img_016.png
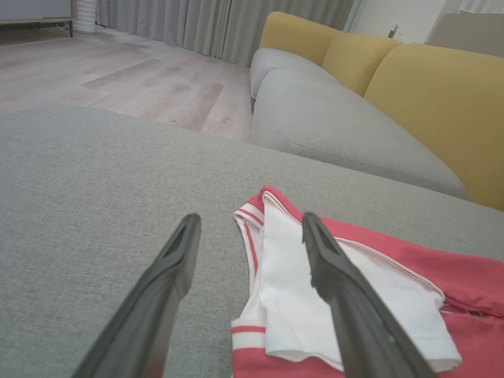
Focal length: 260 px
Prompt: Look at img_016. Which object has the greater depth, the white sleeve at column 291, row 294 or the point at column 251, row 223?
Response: point at column 251, row 223

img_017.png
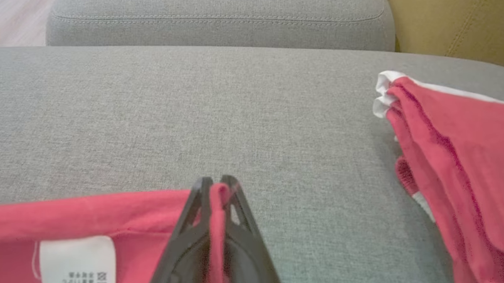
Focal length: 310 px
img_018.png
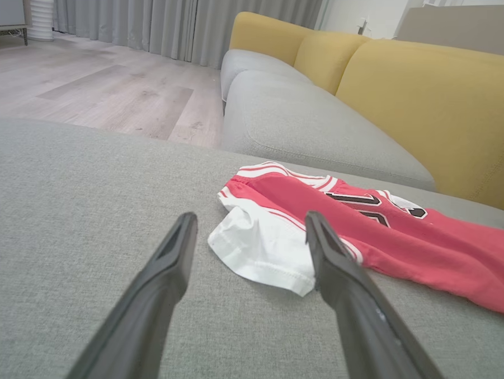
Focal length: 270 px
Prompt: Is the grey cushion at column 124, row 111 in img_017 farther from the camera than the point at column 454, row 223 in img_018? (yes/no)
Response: no

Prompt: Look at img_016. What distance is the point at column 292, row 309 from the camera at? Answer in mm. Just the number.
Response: 165

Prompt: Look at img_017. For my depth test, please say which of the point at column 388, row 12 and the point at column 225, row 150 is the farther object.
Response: point at column 388, row 12

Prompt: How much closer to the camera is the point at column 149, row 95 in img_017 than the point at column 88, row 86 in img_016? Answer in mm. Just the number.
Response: 1201

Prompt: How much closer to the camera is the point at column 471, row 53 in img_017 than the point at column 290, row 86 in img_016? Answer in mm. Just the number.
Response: 589

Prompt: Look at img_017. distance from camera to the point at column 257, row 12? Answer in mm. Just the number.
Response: 448

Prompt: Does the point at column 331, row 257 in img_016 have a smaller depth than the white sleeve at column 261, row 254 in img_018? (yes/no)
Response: yes

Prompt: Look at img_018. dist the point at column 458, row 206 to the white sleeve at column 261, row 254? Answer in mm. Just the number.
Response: 451

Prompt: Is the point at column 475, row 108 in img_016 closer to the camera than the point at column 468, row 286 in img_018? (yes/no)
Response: no

